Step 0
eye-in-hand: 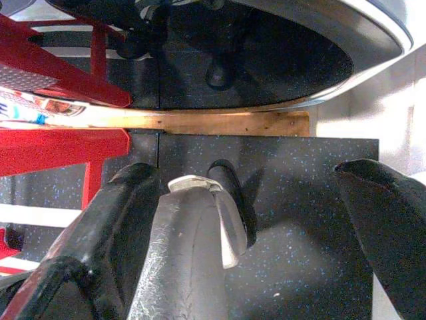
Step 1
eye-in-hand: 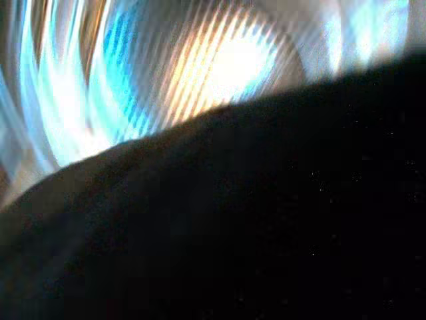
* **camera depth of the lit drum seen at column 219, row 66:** 396 mm
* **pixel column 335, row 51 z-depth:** 394 mm
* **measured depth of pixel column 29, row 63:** 300 mm
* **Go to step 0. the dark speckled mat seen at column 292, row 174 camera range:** 610 mm
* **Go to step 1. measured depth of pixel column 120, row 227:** 74 mm
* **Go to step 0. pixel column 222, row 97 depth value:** 597 mm
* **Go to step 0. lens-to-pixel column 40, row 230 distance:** 713 mm
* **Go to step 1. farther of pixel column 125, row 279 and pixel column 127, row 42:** pixel column 127, row 42
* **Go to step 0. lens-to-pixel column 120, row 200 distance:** 67 mm
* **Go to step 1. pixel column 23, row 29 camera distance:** 291 mm
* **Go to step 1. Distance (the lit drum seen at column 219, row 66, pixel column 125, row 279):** 369 mm
